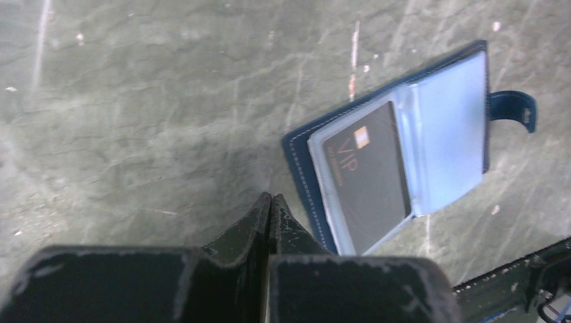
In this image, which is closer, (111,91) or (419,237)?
(111,91)

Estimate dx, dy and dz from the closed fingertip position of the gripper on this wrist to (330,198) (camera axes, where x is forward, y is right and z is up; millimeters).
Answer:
(12, 31, -2)

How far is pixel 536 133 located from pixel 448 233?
0.402 feet

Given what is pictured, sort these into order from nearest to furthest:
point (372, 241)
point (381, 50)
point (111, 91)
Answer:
point (111, 91), point (381, 50), point (372, 241)

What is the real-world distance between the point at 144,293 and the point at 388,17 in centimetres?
17.5

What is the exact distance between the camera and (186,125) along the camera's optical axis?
13.1 centimetres

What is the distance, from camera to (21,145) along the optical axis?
108mm

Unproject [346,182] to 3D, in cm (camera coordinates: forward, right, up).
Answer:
(16.4, 3.5, -1.1)

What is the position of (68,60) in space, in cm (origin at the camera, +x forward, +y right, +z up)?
(10.7, -8.0, 3.8)

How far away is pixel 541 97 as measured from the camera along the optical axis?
244 millimetres

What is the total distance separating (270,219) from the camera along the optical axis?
0.108 metres

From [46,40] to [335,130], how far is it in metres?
0.125

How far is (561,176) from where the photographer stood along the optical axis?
300 mm

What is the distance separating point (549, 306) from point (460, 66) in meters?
0.363

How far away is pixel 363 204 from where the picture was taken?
0.175 meters

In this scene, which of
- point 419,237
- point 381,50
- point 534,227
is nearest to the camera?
point 381,50

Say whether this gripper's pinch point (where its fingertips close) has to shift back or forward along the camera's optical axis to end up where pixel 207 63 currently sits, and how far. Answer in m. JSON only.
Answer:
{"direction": "back", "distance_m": 0.022}

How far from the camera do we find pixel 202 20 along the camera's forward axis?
122 mm

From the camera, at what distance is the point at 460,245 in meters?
0.257

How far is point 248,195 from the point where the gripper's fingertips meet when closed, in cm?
1.4

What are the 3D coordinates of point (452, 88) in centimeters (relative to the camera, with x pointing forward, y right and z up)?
(17.9, 10.4, 4.6)

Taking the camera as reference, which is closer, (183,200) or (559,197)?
(183,200)

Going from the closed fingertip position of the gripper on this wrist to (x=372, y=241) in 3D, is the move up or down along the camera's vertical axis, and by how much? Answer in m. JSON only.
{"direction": "down", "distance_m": 0.033}

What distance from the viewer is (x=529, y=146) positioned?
0.845 ft

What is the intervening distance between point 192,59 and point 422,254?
223 millimetres

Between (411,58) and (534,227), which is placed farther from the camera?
(534,227)

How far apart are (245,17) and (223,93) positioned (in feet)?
0.114
